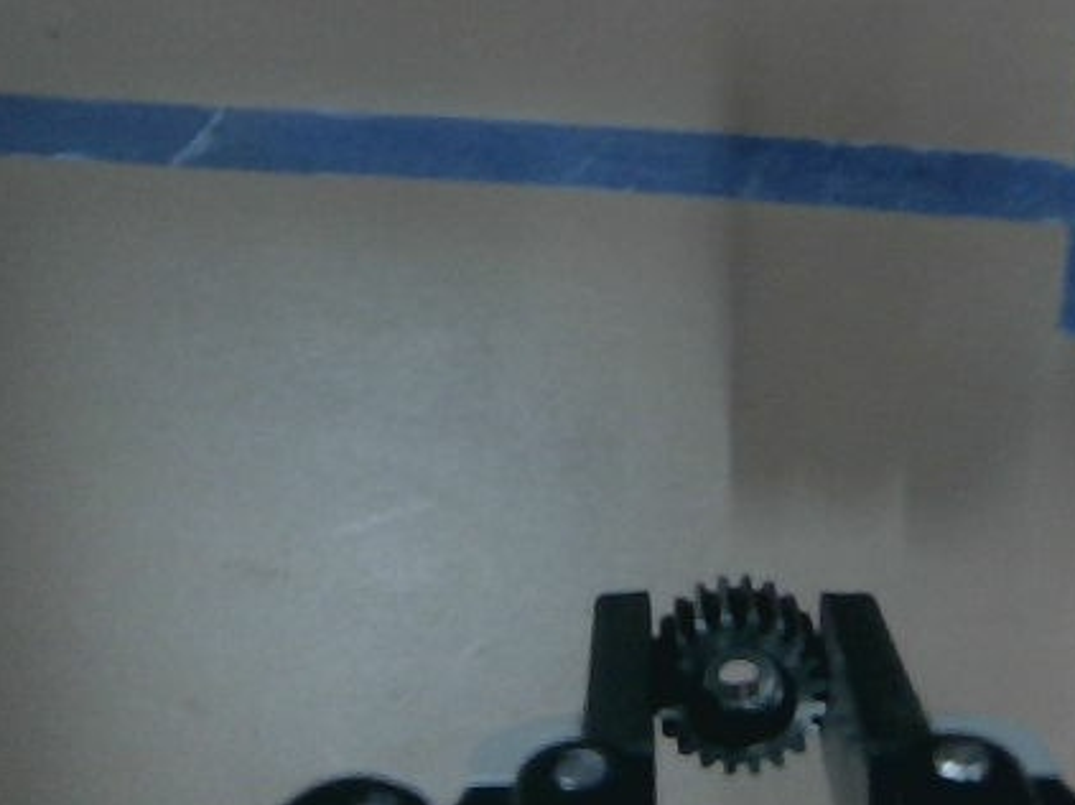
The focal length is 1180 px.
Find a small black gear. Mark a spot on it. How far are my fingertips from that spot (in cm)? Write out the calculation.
Where the fingertips would meet: pixel (734, 668), depth ≈ 16.0 cm
Small black gear: pixel (740, 650), depth ≈ 14.7 cm
Forward = object depth - fingertip depth = 14.7 - 16.0 = -1.3 cm
Right of the fingertips ≈ 0.0 cm
Down from the fingertips ≈ -0.7 cm
Total distance = √(forward² + right² + down²) = √((-1.3)² + 0.0² + (-0.7)²) = 1.5 cm
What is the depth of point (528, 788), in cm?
11.1
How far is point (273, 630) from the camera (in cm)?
20.1
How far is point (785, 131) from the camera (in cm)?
17.8
